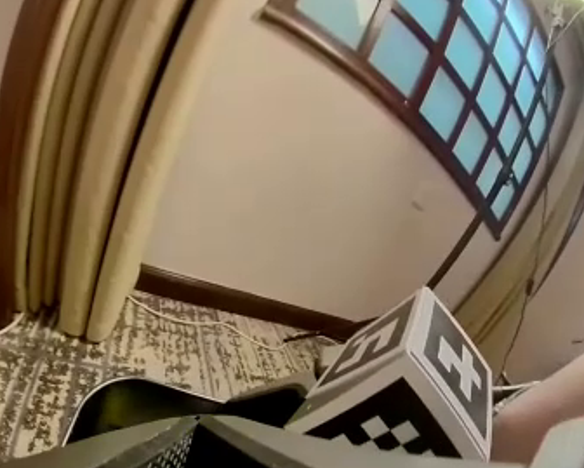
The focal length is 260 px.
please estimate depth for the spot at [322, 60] 75.7 centimeters or so.
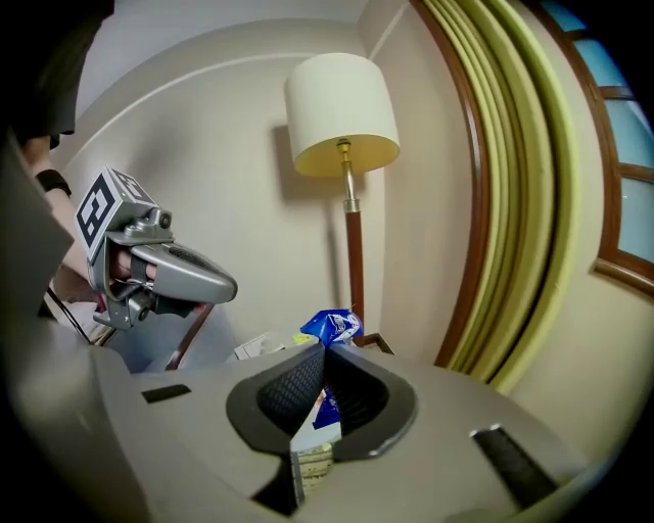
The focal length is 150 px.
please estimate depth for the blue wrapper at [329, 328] 10.7 centimeters or so.
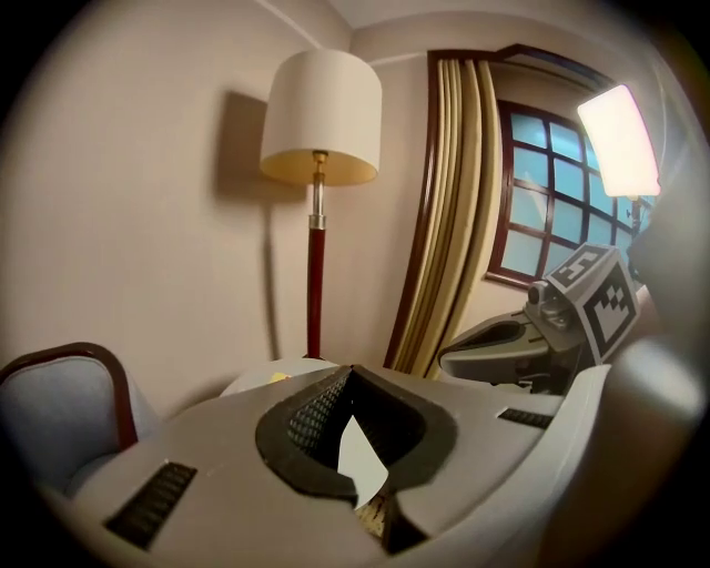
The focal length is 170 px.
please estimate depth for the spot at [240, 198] 55.9 centimeters or so.
